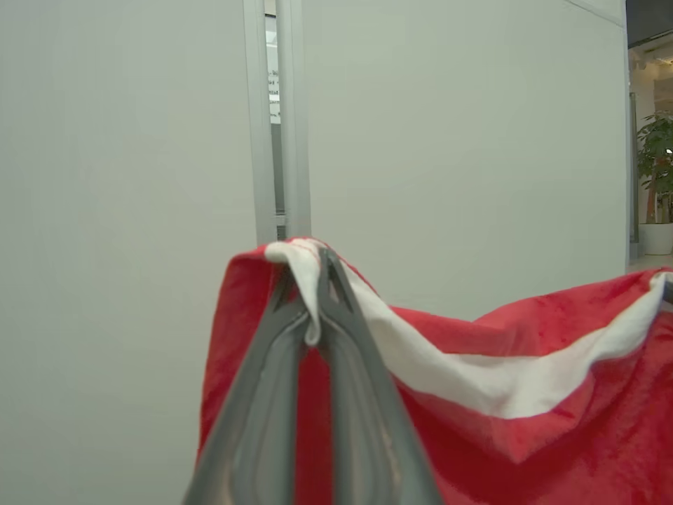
depth of point (427, 101): 61 centimeters
true distance point (647, 461) to point (427, 101): 56 centimeters
point (236, 77) to point (498, 156) straight line: 53 centimeters
point (121, 121) range from camera: 38 centimeters
point (498, 156) depth value: 71 centimeters
depth reading for point (109, 390): 39 centimeters
point (236, 77) z distance from camera: 44 centimeters
point (24, 409) / point (121, 121) distance: 35 centimeters
